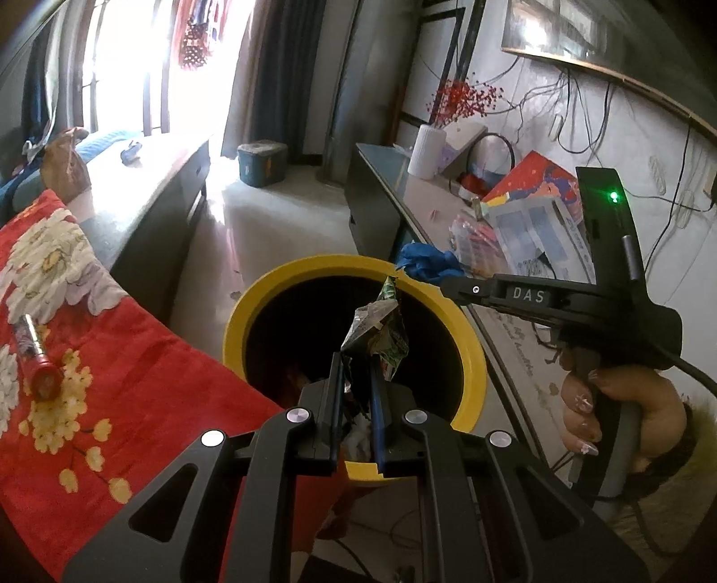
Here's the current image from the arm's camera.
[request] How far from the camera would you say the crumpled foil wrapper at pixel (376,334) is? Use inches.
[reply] Roughly 4.6 inches
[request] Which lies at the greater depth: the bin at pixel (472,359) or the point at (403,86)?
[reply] The point at (403,86)
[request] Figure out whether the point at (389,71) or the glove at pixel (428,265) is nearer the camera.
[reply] The glove at pixel (428,265)
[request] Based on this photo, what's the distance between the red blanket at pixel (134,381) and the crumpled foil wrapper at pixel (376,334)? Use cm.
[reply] Roughly 15.7 centimetres
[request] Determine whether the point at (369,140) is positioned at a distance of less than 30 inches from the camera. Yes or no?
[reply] No
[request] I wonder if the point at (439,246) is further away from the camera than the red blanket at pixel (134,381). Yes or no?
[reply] Yes
